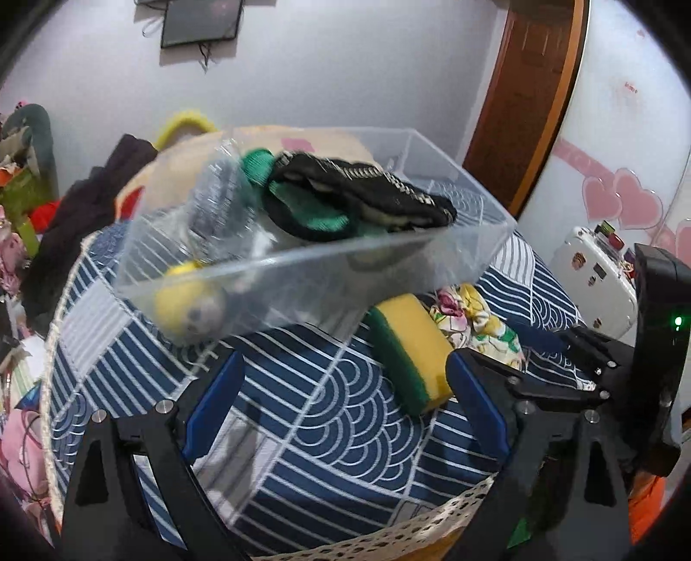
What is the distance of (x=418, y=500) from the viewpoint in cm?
10.4

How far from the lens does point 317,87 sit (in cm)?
125.2

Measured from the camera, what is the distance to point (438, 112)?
1.678 m

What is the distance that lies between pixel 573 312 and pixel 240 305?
1.072 ft

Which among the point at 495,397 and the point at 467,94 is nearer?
the point at 495,397

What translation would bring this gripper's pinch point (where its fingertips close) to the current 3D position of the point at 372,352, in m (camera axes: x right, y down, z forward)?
(0.017, 0.014, 0.042)

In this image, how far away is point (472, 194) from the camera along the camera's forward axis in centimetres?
19.6

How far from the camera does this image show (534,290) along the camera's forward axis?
232 millimetres

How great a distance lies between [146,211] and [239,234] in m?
0.074

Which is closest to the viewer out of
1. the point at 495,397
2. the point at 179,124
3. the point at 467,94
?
the point at 495,397

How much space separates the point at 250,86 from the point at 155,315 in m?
1.492

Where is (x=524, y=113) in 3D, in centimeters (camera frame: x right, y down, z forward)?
(131.0, -122.0, 134.4)

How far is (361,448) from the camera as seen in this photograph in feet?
0.420

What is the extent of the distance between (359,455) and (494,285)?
0.195 m

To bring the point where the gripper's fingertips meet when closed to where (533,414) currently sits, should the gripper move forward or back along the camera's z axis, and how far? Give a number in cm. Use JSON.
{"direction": "back", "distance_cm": 7.3}

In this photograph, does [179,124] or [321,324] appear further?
[179,124]

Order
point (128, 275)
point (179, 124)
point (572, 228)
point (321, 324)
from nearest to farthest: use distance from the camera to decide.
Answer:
1. point (128, 275)
2. point (321, 324)
3. point (572, 228)
4. point (179, 124)

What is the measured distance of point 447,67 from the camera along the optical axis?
1.383 m

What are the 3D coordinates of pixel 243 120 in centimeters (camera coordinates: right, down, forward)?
(-57.7, -89.1, 122.2)

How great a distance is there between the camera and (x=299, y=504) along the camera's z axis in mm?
102

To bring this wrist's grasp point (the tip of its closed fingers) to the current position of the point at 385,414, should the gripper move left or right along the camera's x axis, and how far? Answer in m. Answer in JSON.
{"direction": "right", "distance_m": 0.024}

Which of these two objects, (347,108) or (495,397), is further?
(347,108)

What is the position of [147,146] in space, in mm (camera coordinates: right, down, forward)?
(-589, -393, 548)

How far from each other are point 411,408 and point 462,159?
243.9 cm

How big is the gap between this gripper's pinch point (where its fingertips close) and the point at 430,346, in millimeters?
47

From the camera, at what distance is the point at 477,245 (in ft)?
0.557

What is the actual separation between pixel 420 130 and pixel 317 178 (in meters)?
2.040
